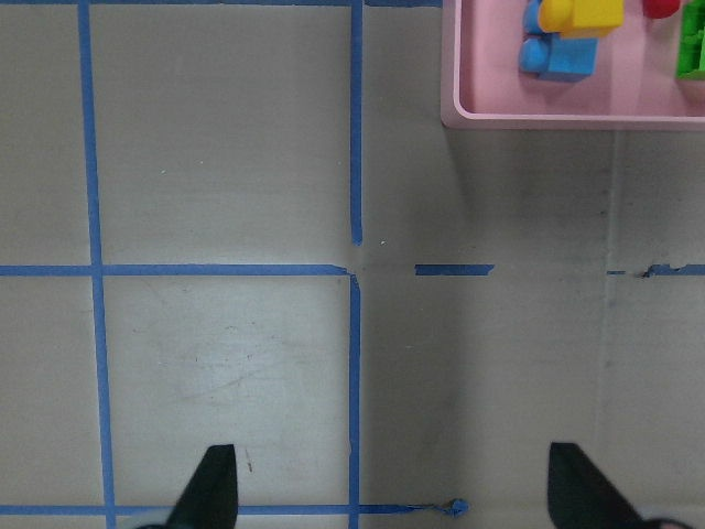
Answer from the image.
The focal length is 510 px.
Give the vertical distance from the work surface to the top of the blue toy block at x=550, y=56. 37 millimeters
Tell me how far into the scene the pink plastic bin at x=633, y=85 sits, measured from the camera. 464 millimeters
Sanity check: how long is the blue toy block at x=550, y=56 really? 62 millimeters
